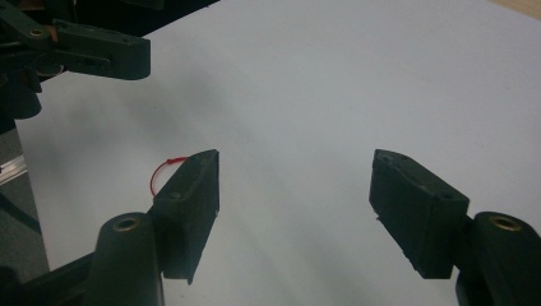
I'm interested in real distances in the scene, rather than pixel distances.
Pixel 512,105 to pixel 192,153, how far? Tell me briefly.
Somewhere around 0.272 m.
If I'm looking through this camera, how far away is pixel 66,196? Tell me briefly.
It's about 0.226 m away.
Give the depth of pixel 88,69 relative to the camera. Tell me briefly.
I'd estimate 0.142 m.
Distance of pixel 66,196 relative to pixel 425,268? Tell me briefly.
Roughly 0.259 m.
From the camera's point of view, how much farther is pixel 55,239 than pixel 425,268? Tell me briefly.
Pixel 55,239 sits 0.135 m further back.
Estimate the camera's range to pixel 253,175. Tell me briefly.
It's about 0.219 m away.
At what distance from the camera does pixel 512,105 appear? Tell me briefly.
The depth is 0.230 m.
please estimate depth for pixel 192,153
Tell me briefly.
About 0.237 m.
